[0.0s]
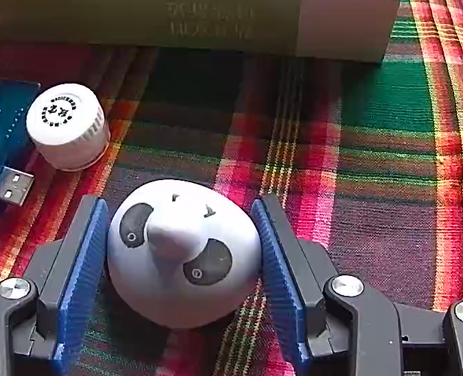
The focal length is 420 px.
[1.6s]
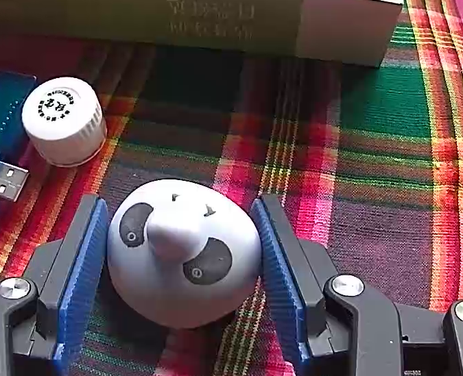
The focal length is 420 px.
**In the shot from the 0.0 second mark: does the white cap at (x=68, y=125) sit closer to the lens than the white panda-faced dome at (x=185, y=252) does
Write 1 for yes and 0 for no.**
0

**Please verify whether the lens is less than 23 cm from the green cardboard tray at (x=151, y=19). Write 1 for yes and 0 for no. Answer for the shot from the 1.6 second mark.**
1

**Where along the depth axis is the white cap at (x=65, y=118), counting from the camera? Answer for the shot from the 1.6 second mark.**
It's roughly 12.8 cm from the lens.

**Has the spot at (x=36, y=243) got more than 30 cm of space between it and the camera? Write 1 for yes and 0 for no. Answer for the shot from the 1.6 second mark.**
0

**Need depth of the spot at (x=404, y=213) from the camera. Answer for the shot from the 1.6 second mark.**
I'd estimate 13.5 cm.

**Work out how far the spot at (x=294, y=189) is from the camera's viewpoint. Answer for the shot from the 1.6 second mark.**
13.9 cm, roughly.

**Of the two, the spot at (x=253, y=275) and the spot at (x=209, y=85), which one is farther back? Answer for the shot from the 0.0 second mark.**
The spot at (x=209, y=85), I'd say.

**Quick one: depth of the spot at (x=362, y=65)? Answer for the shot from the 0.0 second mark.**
Looks like 16.2 cm.

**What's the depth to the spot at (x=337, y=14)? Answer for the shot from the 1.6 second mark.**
I'd say 14.2 cm.

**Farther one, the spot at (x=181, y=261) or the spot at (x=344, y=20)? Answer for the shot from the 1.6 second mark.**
I'd go with the spot at (x=344, y=20).

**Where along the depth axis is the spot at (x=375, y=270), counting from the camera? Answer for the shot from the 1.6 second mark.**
Close to 12.6 cm.

